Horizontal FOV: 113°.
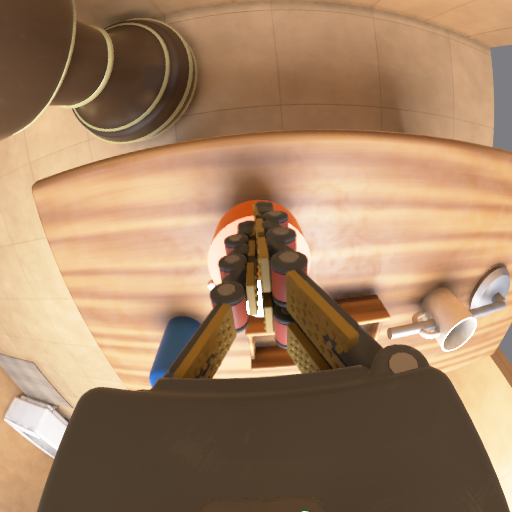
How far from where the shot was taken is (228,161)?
303 millimetres

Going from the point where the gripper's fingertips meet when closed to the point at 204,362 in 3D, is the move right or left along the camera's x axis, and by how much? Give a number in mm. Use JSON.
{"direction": "left", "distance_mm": 18}

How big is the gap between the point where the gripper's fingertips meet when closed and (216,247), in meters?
0.08

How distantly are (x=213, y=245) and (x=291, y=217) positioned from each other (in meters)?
0.08

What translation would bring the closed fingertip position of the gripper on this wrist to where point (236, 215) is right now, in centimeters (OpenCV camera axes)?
(-1.9, -2.9, 7.2)

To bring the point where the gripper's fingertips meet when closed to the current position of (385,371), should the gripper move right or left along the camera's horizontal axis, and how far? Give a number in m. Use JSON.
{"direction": "right", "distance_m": 0.029}

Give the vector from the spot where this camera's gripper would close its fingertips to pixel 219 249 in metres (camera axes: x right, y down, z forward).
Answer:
(-0.035, 0.003, 0.073)

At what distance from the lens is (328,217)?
33.8cm

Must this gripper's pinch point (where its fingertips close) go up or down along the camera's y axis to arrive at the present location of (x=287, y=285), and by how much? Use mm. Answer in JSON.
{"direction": "down", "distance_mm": 20}

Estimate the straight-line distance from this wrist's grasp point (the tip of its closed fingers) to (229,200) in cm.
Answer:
17.3

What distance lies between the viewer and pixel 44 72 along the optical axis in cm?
24.2

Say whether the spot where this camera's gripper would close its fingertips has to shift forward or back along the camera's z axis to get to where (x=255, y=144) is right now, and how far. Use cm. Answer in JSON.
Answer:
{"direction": "forward", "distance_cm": 12.4}

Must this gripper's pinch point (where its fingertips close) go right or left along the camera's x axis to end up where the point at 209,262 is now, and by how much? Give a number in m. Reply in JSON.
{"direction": "left", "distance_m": 0.046}

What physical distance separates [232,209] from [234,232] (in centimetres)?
4.4

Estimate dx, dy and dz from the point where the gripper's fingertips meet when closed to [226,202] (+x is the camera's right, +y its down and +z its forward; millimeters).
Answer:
(-39, -60, 159)

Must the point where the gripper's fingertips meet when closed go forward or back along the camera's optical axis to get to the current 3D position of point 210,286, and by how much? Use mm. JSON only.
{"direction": "forward", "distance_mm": 93}

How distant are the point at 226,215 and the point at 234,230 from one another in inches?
1.53

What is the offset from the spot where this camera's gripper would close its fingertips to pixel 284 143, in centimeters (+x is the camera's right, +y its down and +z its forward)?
(3.4, -12.7, 12.4)

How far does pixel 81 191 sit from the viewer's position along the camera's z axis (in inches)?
12.25

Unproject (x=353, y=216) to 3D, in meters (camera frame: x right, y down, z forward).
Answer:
(0.134, -0.054, 0.337)
